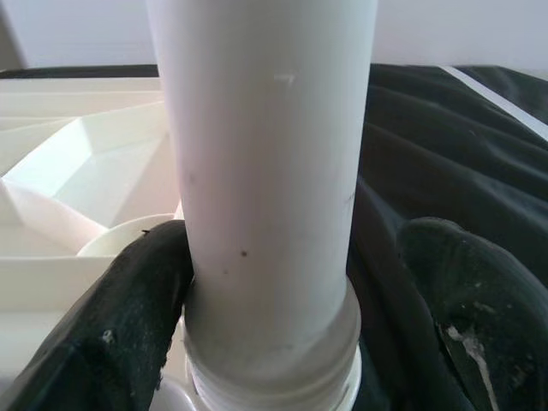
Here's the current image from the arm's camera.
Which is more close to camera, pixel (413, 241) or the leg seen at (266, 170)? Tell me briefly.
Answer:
The leg seen at (266, 170) is closest.
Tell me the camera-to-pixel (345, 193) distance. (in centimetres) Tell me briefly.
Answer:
Approximately 6.6 cm.
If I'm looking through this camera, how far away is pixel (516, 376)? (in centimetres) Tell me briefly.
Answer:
It's 5.7 cm away.
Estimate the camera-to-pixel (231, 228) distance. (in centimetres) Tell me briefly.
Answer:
I'd say 6.4 cm.
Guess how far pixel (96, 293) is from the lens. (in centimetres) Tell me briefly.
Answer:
I'd say 6.4 cm.
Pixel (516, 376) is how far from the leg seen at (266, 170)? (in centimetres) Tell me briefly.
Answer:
About 5.3 cm, straight-line.
